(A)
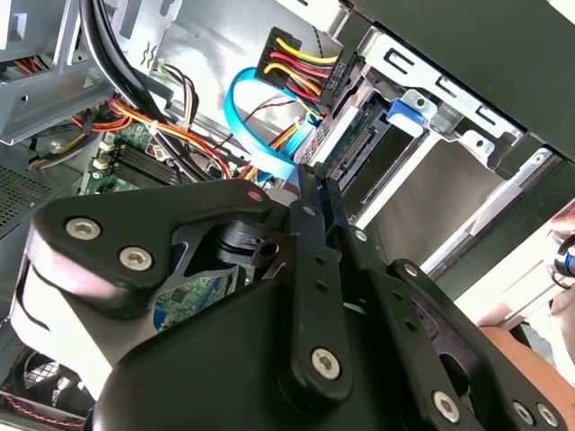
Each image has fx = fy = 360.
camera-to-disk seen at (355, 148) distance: 18 cm
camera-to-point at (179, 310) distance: 43 cm
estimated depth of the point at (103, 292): 7 cm
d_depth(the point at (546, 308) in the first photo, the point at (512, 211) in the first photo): 45 cm
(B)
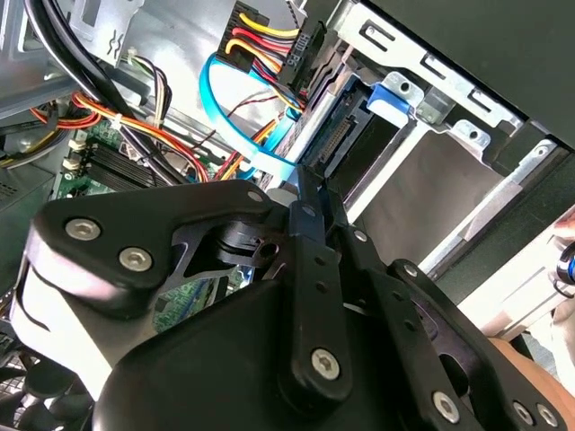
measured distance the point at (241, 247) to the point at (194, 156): 14 cm
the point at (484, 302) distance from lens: 39 cm
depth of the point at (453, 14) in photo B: 11 cm
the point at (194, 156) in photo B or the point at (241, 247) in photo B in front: the point at (241, 247) in photo B
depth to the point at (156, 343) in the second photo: 6 cm
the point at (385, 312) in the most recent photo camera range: 9 cm
